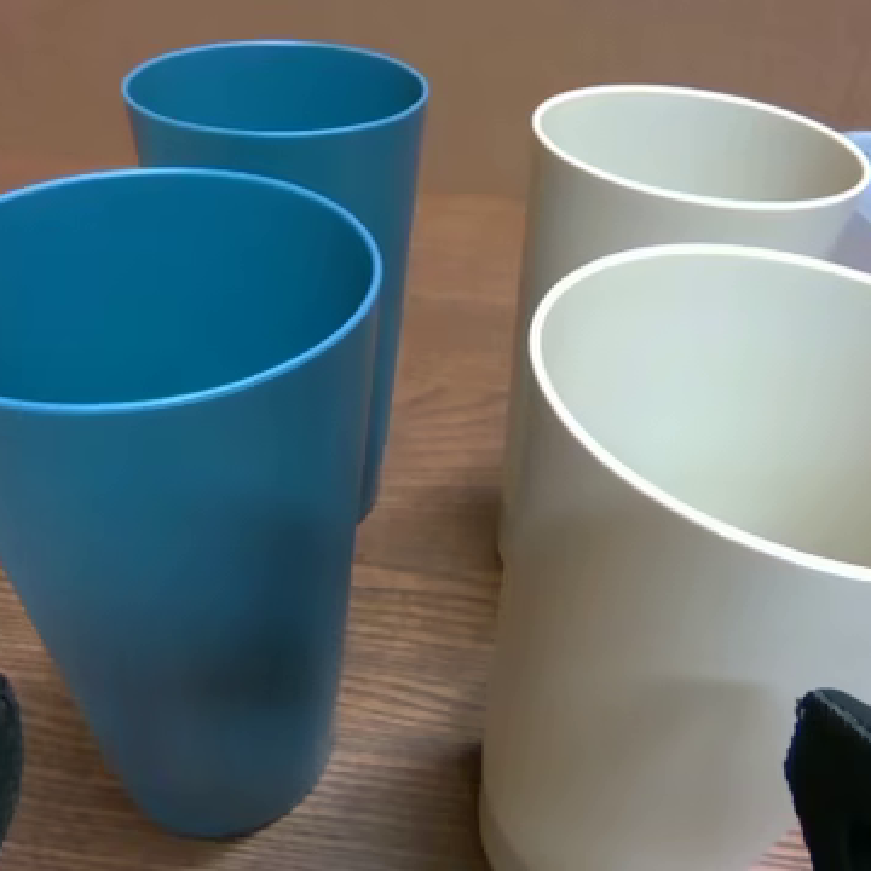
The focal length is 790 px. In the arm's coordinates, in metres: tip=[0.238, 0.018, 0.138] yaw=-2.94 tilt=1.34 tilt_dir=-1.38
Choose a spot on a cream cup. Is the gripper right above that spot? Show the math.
Cream cup: pixel (797, 557)
Spot straight below the gripper: below the picture
Gap right in the picture ≈ 0.048 m
Gap up in the picture ≈ 0.014 m
Picture right, in the arm's axes = (cos(yaw), sin(yaw)) = (cos(-2.94), sin(-2.94)) = (-0.980, -0.200)
Picture up, in the arm's axes = (-sin(yaw), cos(yaw)) = (0.200, -0.980)
Move = gap right × picture right + gap up × picture up = 0.048 × (-0.980, -0.200) + 0.014 × (0.200, -0.980) = (-0.044, -0.023) m
New position = tip + move = (0.238, 0.018) + (-0.044, -0.023) = (0.194, -0.005) m
Length of the move = √((-0.044)² + (-0.023)²) = 0.050 m
Lined up (within 0.02 m)? 0.050 ≥ 0.02, so no
